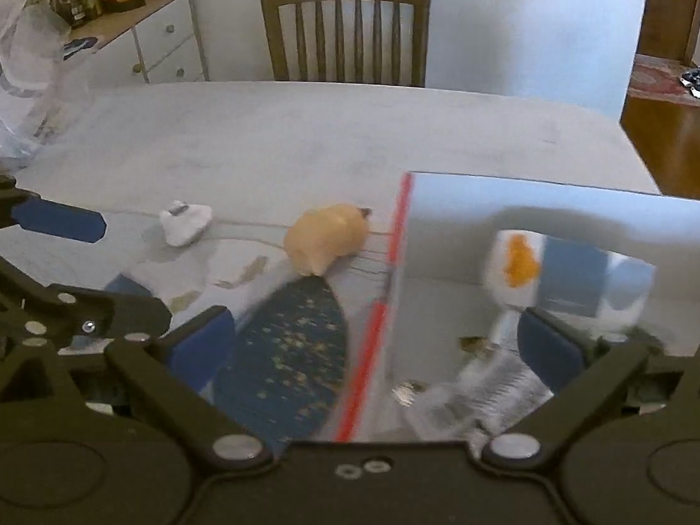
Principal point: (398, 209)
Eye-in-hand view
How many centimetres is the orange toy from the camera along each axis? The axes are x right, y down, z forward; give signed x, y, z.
(-4.3, 3.1, 36.9)
